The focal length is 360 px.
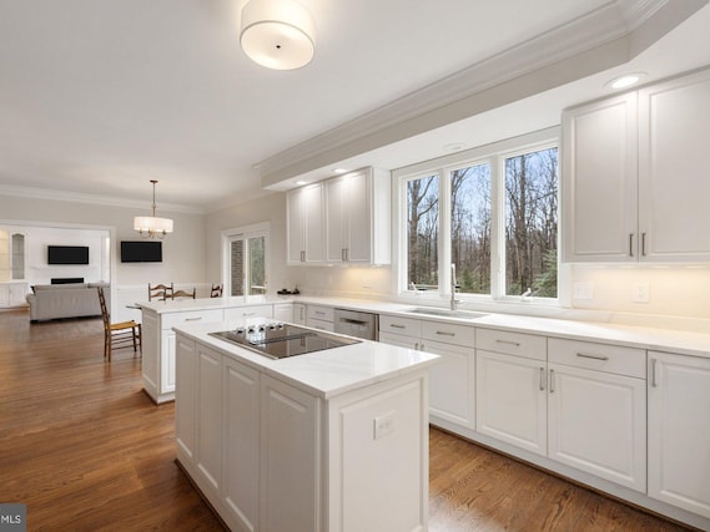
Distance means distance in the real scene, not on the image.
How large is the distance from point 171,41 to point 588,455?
3.38m

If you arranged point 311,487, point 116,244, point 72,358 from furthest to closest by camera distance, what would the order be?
point 116,244 → point 72,358 → point 311,487

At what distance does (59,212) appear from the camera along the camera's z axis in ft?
19.6

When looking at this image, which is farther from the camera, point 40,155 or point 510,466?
point 40,155

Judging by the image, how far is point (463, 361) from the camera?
8.80 feet

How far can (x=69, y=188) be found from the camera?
5.73 m

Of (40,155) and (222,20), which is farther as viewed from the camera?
(40,155)

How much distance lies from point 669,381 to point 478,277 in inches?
65.9

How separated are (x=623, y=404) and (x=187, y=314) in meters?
3.33

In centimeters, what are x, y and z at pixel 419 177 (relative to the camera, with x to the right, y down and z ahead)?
(69, -95, 389)

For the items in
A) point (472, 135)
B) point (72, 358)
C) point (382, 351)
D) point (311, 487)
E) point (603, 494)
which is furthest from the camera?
point (72, 358)

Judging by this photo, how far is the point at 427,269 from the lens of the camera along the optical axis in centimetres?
386

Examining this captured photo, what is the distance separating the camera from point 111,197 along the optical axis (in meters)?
6.41

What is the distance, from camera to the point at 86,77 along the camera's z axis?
7.85ft

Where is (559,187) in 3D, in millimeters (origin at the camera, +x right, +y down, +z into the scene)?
(1487, -574, 2704)

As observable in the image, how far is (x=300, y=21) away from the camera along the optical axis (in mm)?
1682

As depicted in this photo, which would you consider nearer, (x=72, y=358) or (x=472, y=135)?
(x=472, y=135)

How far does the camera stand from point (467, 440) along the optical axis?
8.96ft

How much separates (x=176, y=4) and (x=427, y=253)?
9.57ft

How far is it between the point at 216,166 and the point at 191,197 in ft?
7.92

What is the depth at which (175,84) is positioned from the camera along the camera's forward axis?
250 centimetres

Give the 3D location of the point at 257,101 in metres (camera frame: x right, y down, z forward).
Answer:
(-0.77, -1.30, 2.81)

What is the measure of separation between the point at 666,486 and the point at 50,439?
3940 mm
